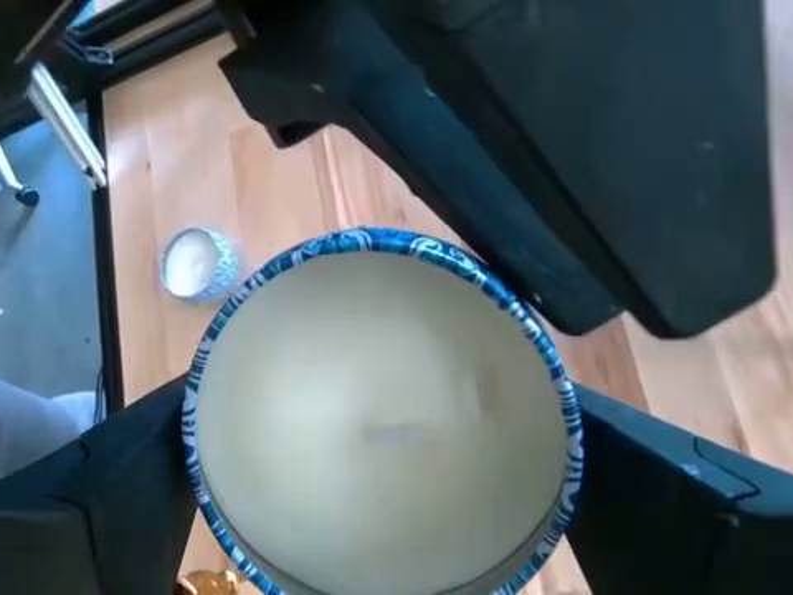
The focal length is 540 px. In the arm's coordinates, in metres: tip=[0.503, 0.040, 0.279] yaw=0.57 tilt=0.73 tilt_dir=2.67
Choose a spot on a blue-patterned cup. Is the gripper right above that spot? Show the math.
Blue-patterned cup: pixel (380, 418)
Spot straight below the gripper: (379, 390)
Offset right in the picture: about 0.006 m
Offset up in the picture: about -0.006 m
Picture right, in the arm's axes = (cos(yaw), sin(yaw)) = (cos(0.57), sin(0.57)) = (0.842, 0.540)
Picture up, in the arm's axes = (-sin(yaw), cos(yaw)) = (-0.540, 0.842)
Move = offset right * picture right + offset up * picture up = 0.006 * (0.842, 0.540) + (-0.006) * (-0.540, 0.842) = (0.008, -0.002) m
Target = tip + move = (0.503, 0.040) + (0.008, -0.002) = (0.511, 0.038) m
Distance to move = sqrt(0.008^2 + (-0.002)^2) = 0.008 m
Lined up (within 0.02 m)? 0.008 < 0.02, so yes
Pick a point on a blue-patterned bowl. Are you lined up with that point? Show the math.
Blue-patterned bowl: pixel (512, 571)
Spot straight below the gripper: (379, 390)
Offset right in the picture: about 0.025 m
Offset up in the picture: about -0.030 m
Picture right, in the arm's axes = (cos(yaw), sin(yaw)) = (cos(0.57), sin(0.57)) = (0.842, 0.540)
Picture up, in the arm's axes = (-sin(yaw), cos(yaw)) = (-0.540, 0.842)
Move = offset right * picture right + offset up * picture up = 0.025 * (0.842, 0.540) + (-0.030) * (-0.540, 0.842) = (0.037, -0.012) m
Target = tip + move = (0.503, 0.040) + (0.037, -0.012) = (0.540, 0.028) m
Distance to move = sqrt(0.037^2 + (-0.012)^2) = 0.039 m
Lined up (within 0.02 m)? 0.039 >= 0.02, so no
